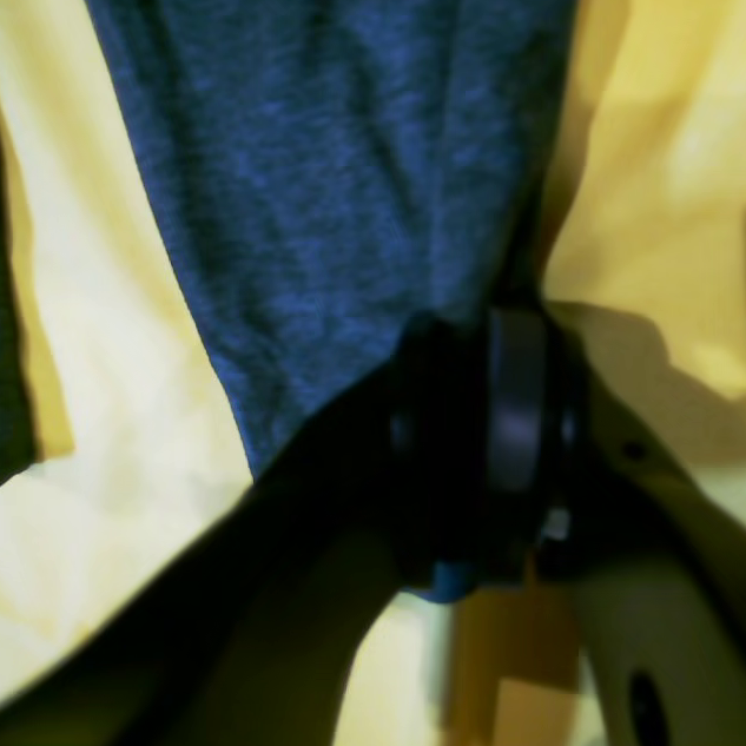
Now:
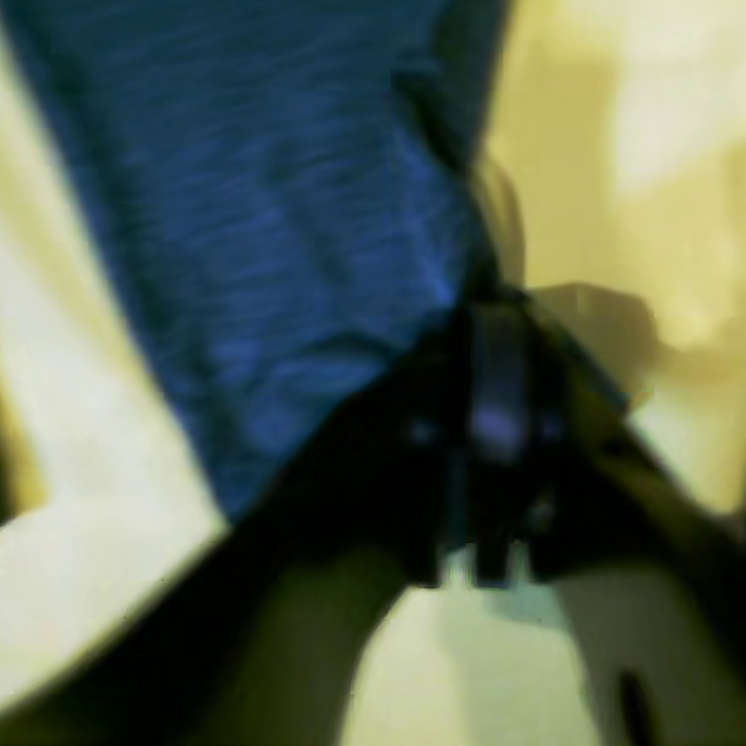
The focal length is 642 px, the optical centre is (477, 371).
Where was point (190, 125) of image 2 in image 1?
[272, 45]
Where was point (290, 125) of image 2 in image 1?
[385, 52]
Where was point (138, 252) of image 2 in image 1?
[195, 186]
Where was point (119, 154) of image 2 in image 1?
[190, 74]
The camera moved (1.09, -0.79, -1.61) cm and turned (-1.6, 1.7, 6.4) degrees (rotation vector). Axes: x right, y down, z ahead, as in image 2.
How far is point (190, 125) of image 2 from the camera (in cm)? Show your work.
Same point in image 1: (272, 45)
Lens distortion: small
With the camera's turn undone = (272, 45) rotated by (1.6, -1.7, -6.4) degrees = (211, 45)
Parallax in y = 45 - 125 = -80 px
Pixels from centre = 45 - 371 = -326 px
Depth = (focal length · move down - pixels from centre · move ahead) / parallax = (642 · (-0.79) - (-326) · (-1.61)) / (-80) = (-507.18 - 524.86) / (-80) = -1032.04 / (-80) = 12.9 cm
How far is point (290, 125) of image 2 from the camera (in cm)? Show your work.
Same point in image 1: (385, 52)
Lens distortion: small
With the camera's turn undone = (385, 52) rotated by (1.6, -1.7, -6.4) degrees = (327, 41)
Parallax in y = 41 - 125 = -84 px
Pixels from centre = 41 - 371 = -330 px
Depth = (focal length · move down - pixels from centre · move ahead) / parallax = (642 · (-0.79) - (-330) · (-1.61)) / (-84) = (-507.18 - 531.3) / (-84) = -1038.48 / (-84) = 12.4 cm
